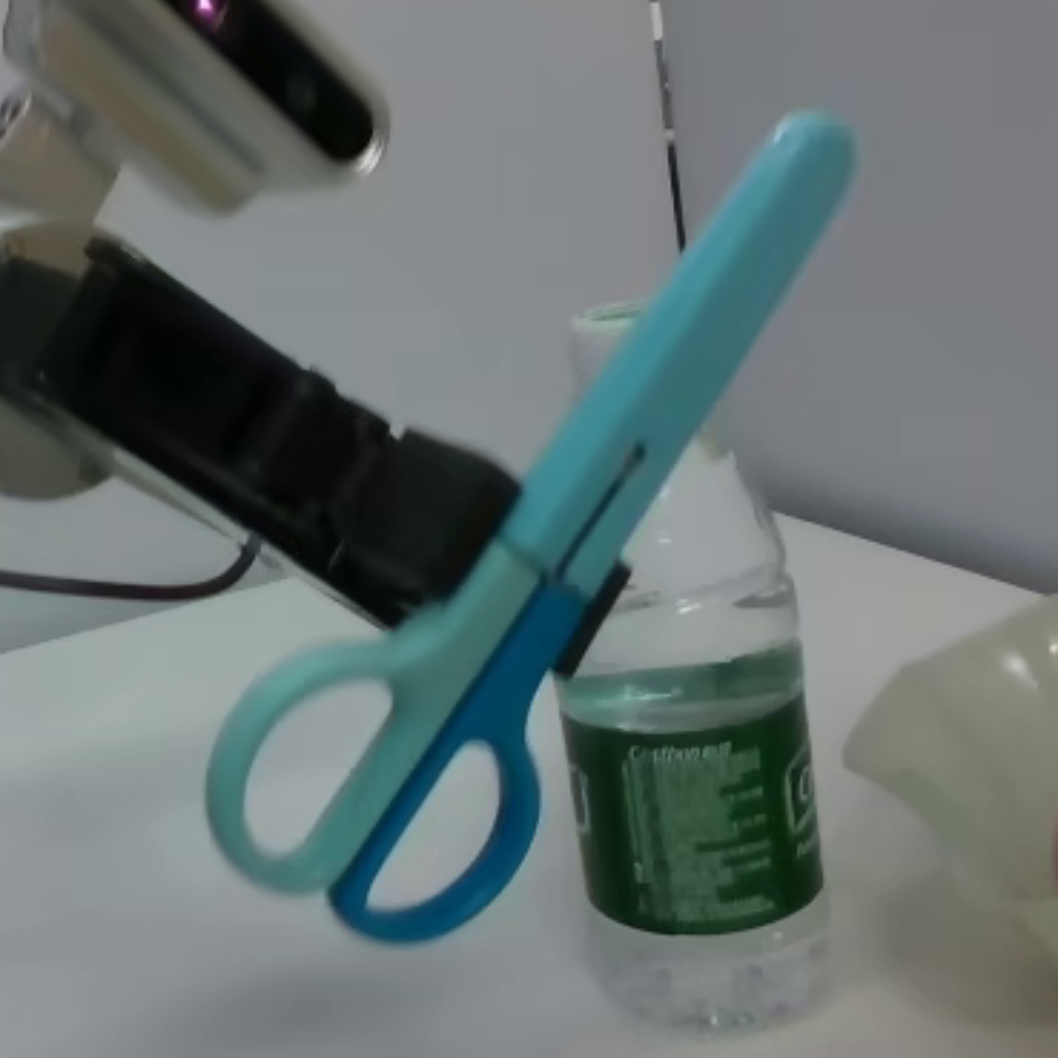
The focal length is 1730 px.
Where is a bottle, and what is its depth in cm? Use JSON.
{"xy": [689, 689], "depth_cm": 40.3}
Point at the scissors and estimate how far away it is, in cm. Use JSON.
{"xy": [465, 666], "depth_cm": 31.1}
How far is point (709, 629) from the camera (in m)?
0.402
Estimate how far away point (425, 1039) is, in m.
0.449
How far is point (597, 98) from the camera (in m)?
0.873
